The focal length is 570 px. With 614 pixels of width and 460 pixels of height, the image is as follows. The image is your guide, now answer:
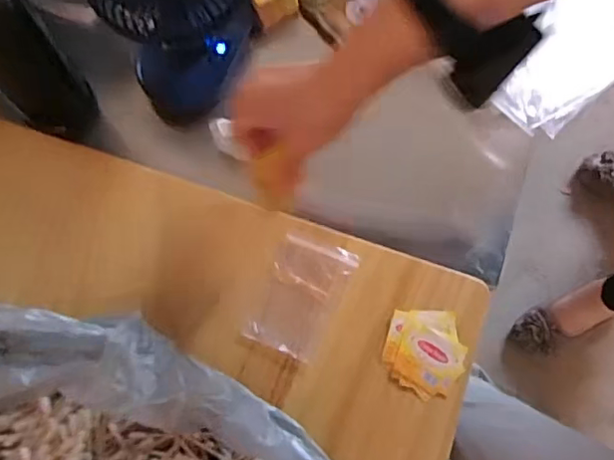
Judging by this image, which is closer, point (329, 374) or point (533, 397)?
point (329, 374)

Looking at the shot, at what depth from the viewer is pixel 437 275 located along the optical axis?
1.587 feet

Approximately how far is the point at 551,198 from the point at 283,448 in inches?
30.48

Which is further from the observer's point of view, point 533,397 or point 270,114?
point 533,397

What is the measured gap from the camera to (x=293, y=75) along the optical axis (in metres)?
0.390

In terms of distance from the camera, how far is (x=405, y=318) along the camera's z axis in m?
0.468

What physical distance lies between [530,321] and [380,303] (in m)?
0.547

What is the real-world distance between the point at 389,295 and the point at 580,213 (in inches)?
26.01

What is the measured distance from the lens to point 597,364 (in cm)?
92.4

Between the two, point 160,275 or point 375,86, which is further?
point 160,275

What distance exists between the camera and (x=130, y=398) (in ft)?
1.116

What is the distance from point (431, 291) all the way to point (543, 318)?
52.4 cm

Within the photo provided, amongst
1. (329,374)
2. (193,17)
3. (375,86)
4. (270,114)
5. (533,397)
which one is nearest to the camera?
(375,86)

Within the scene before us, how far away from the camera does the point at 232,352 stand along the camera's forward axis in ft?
1.531

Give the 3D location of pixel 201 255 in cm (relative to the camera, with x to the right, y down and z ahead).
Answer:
(-9.0, 2.2, 48.9)

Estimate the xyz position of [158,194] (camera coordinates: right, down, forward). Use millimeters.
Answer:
(-129, -31, 501)

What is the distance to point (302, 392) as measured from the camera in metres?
0.454

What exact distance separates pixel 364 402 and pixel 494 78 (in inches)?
10.59

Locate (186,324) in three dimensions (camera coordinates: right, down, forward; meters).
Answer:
(-0.100, 0.078, 0.476)

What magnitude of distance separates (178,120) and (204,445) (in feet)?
1.078

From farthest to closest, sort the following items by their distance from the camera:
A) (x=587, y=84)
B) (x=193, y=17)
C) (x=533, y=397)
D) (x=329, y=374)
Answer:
(x=533, y=397), (x=587, y=84), (x=193, y=17), (x=329, y=374)

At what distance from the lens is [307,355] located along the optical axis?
45.3 centimetres

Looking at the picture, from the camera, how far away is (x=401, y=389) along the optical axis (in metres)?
0.463
